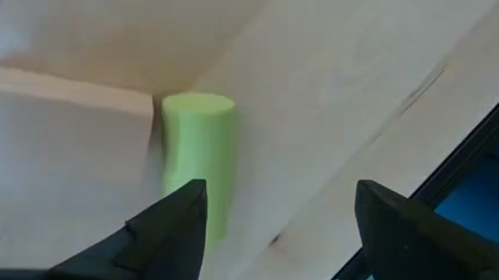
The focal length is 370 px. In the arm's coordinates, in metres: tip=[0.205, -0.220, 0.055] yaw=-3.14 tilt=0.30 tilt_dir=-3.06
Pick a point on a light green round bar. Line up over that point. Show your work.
Light green round bar: pixel (198, 113)
Spot straight below the gripper: (241, 139)
Offset right in the picture ≈ -0.018 m
Offset up in the picture ≈ 0.015 m
Picture right, in the arm's axes = (cos(yaw), sin(yaw)) = (cos(-3.14), sin(-3.14)) = (-1.000, -0.002)
Picture up, in the arm's axes = (-sin(yaw), cos(yaw)) = (0.002, -1.000)
Move = offset right * picture right + offset up * picture up = -0.018 * (-1.000, -0.002) + 0.015 * (0.002, -1.000) = (0.018, -0.015) m
New position = tip + move = (0.205, -0.220) + (0.018, -0.015) = (0.223, -0.235) m
Distance to move = sqrt(0.018^2 + (-0.015)^2) = 0.023 m
Lined up before the move (within 0.02 m)? 0.023 >= 0.02, so no
